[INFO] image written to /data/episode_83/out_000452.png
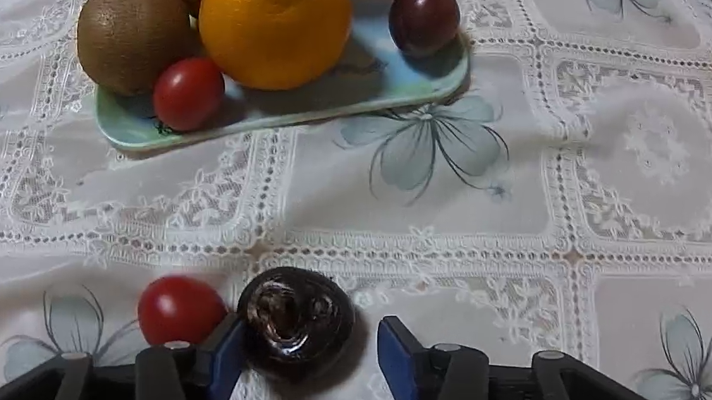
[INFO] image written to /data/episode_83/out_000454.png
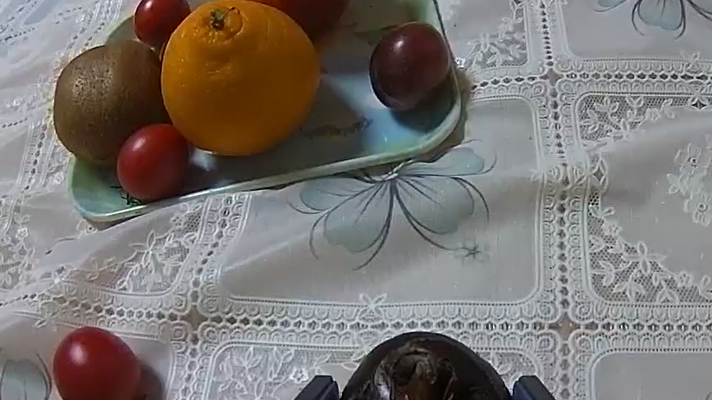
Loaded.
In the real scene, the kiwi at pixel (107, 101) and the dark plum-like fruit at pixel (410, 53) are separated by 0.14 m, point to point.
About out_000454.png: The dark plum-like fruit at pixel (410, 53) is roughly 0.04 m across.
